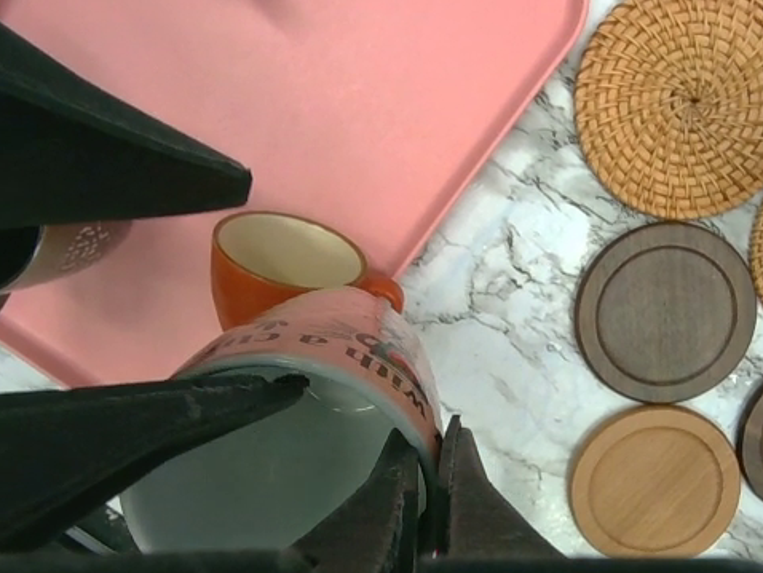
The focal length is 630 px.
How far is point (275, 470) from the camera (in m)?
0.17
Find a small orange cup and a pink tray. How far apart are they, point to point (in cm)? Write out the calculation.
Small orange cup: at (272, 257), depth ~ 26.5 cm
Pink tray: at (364, 90), depth ~ 28.8 cm
Offset across the image ~ 8.9 cm
Depth offset = 28.8 - 26.5 = 2.3 cm
Distance = sqrt(offset across the image**2 + depth offset**2) = sqrt(8.9**2 + 2.3**2) = 9.2 cm
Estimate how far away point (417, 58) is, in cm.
28.5
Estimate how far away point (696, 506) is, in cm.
32.7
